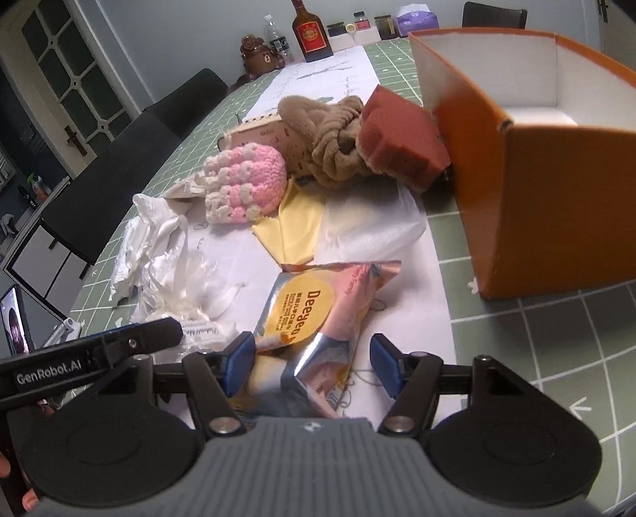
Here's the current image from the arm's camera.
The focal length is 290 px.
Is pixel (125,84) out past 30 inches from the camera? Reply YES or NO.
YES
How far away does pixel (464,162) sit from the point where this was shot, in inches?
Approximately 6.6 inches
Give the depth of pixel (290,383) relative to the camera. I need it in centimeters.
Approximately 10.9 centimeters
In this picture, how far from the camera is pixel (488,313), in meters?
Approximately 0.160 meters
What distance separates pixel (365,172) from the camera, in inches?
Approximately 9.7 inches
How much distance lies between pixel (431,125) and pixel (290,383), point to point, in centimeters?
Approximately 25.5 centimeters
